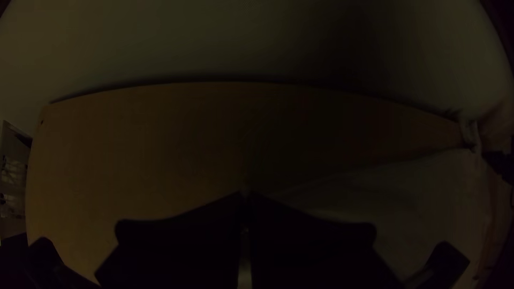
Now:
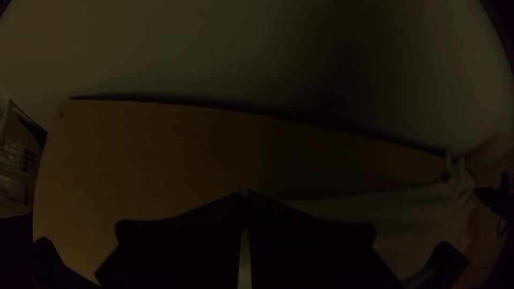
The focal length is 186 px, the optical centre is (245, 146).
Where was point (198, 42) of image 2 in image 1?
[145, 6]
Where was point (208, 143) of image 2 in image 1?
[173, 123]
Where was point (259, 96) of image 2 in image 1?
[234, 58]
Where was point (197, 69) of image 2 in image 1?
[153, 39]
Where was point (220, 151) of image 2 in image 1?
[187, 131]
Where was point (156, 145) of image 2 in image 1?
[117, 135]
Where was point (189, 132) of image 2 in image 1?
[152, 113]
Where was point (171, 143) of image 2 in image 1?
[132, 130]
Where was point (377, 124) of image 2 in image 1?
[389, 84]
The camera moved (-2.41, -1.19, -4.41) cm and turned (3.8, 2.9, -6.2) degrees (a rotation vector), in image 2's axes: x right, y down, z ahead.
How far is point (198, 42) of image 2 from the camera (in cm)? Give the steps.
Match in image 1: (145, 6)
Lens distortion: too large to triangulate
Depth by eye ≈ 13.4 cm
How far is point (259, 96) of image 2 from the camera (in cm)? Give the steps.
Match in image 1: (234, 58)
Lens distortion: too large to triangulate
Depth by eye ≈ 19.2 cm
